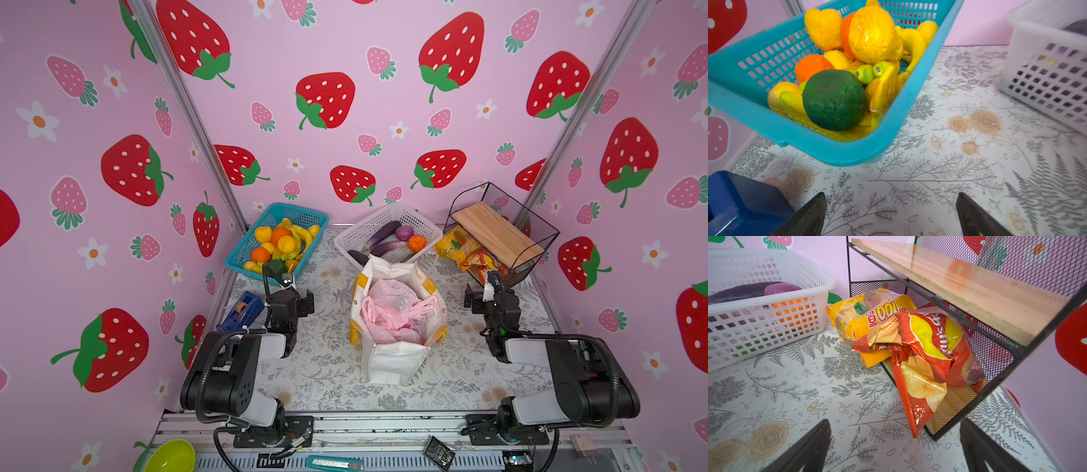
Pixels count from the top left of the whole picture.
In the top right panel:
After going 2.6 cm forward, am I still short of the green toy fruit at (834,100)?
yes

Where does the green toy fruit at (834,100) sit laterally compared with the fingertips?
left by 2.1 in

